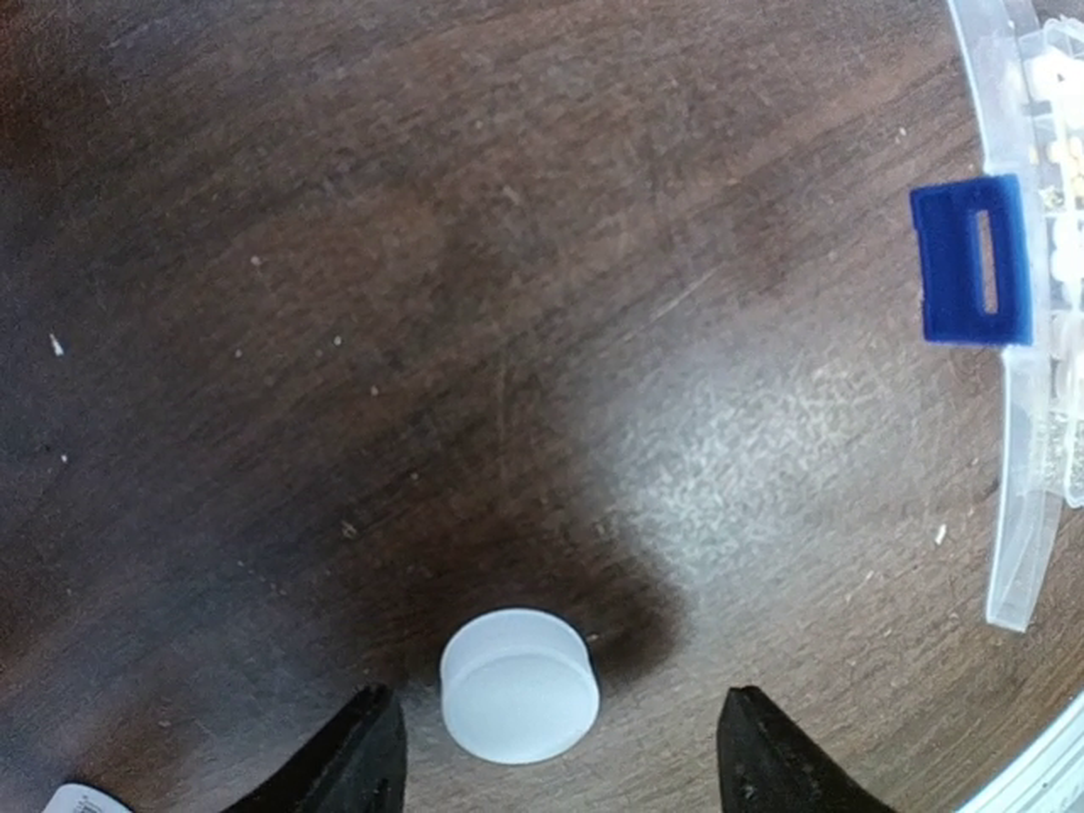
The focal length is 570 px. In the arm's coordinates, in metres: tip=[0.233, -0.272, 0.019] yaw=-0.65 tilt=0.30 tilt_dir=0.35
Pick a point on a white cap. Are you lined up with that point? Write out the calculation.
White cap: pixel (517, 678)
Going straight down, the gripper lands at: (563, 718)
Error right in the image ~ -0.008 m
Error up in the image ~ 0.011 m
Image right, in the arm's axes = (cos(yaw), sin(yaw)) = (cos(-0.65), sin(-0.65)) = (0.796, -0.605)
Image up, in the arm's axes = (-sin(yaw), cos(yaw)) = (0.605, 0.796)
Move = error right * image right + error up * image up = -0.008 * (0.796, -0.605) + 0.011 * (0.605, 0.796) = (0.000, 0.014) m
New position = tip + move = (0.233, -0.272) + (0.000, 0.014) = (0.233, -0.258) m
Length of the move = sqrt(0.000**2 + 0.014**2) = 0.014 m
Lined up (within 0.02 m)? 0.014 < 0.02, so yes
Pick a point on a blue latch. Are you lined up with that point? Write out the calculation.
Blue latch: pixel (945, 210)
Going straight down, the gripper lands at: (563, 718)
Error right in the image ~ 0.052 m
Error up in the image ~ 0.087 m
Image right, in the arm's axes = (cos(yaw), sin(yaw)) = (cos(-0.65), sin(-0.65)) = (0.796, -0.605)
Image up, in the arm's axes = (-sin(yaw), cos(yaw)) = (0.605, 0.796)
Move = error right * image right + error up * image up = 0.052 * (0.796, -0.605) + 0.087 * (0.605, 0.796) = (0.094, 0.038) m
New position = tip + move = (0.233, -0.272) + (0.094, 0.038) = (0.327, -0.234) m
Length of the move = sqrt(0.094**2 + 0.038**2) = 0.101 m
Lined up (within 0.02 m)? 0.101 >= 0.02, so no
